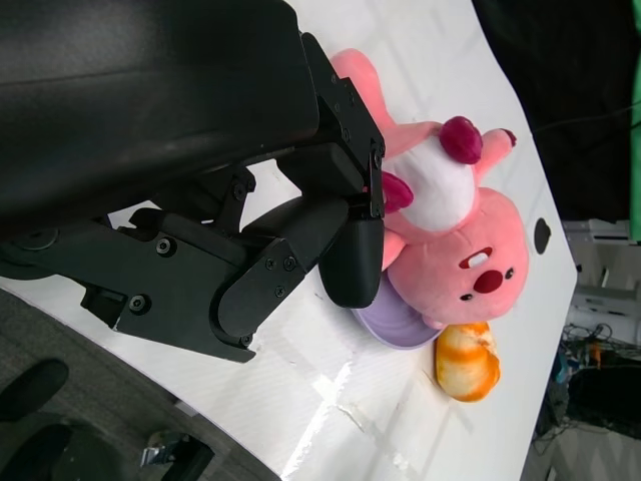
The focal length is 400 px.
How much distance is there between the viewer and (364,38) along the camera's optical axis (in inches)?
13.58

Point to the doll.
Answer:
(452, 215)

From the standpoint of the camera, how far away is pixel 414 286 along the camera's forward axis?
31.6cm

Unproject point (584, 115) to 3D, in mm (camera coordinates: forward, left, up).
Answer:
(790, -519, 251)

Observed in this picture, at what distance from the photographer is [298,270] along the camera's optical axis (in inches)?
4.22

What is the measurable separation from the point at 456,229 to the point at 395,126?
0.299ft

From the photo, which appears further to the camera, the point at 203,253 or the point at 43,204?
the point at 203,253

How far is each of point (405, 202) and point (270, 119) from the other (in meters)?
0.20

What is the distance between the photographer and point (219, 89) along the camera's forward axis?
0.07 meters

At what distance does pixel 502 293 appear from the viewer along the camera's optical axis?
0.31 metres

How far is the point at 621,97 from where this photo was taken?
734 mm

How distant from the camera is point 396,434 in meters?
0.39

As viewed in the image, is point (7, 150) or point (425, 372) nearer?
point (7, 150)

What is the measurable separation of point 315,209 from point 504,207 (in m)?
0.23

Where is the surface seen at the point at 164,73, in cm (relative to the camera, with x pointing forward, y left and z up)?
(6.2, 2.5, 2.6)

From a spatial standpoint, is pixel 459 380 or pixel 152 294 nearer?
pixel 152 294

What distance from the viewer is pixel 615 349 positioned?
2467mm

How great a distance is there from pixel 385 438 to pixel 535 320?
0.39 m

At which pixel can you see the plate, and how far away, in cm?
[385,319], 36.4 cm
